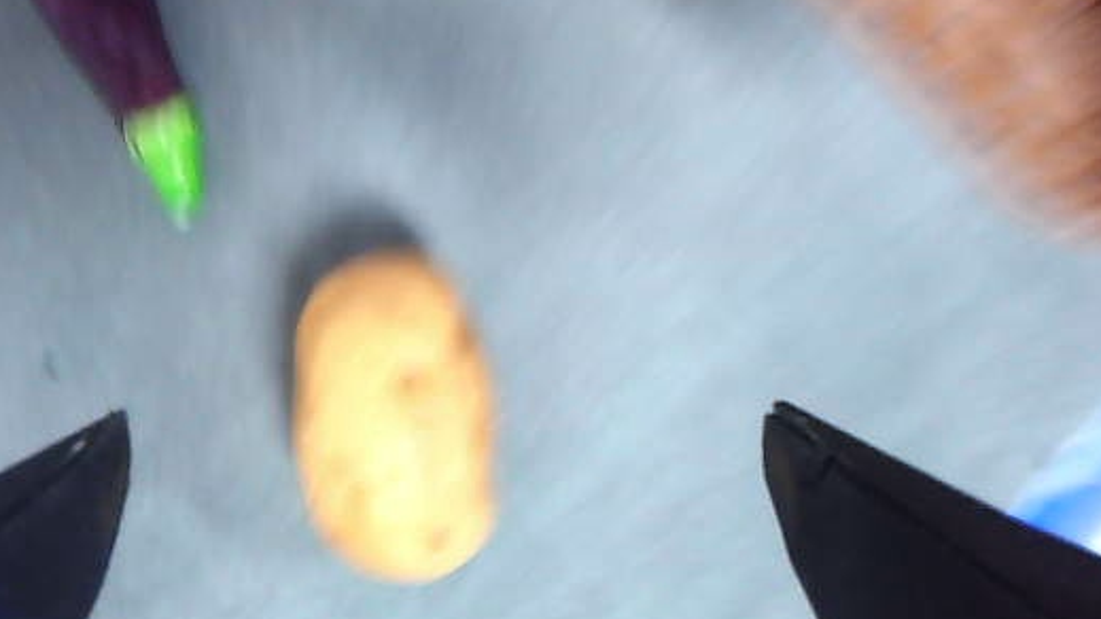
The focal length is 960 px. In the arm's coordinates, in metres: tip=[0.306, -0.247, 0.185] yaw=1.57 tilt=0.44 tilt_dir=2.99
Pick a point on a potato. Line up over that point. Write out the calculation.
Potato: at (393, 425)
Going straight down, the gripper lands at: (419, 381)
Gap right in the picture ≈ -0.006 m
Gap up in the picture ≈ -0.011 m
Picture right, in the arm's axes = (cos(yaw), sin(yaw)) = (cos(1.57), sin(1.57)) = (0.001, 1.000)
Picture up, in the arm's axes = (-sin(yaw), cos(yaw)) = (-1.000, 0.001)
Move = gap right × picture right + gap up × picture up = -0.006 × (0.001, 1.000) + (-0.011) × (-1.000, 0.001) = (0.011, -0.006) m
Goal = tip + move = (0.306, -0.247) + (0.011, -0.006) = (0.317, -0.253) m
Distance to move = √(0.011² + (-0.006)²) = 0.013 m
Already lined up (within 0.02 m)? 0.013 < 0.02, so yes
